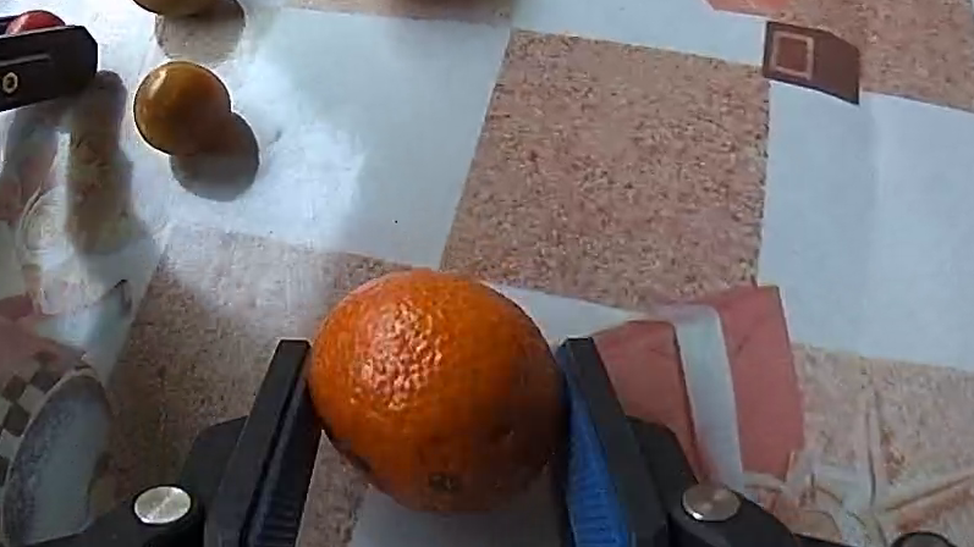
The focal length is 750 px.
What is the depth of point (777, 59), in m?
0.165
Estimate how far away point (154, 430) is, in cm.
14.0
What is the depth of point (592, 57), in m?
0.172
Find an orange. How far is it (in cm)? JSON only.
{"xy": [436, 407], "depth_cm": 9.3}
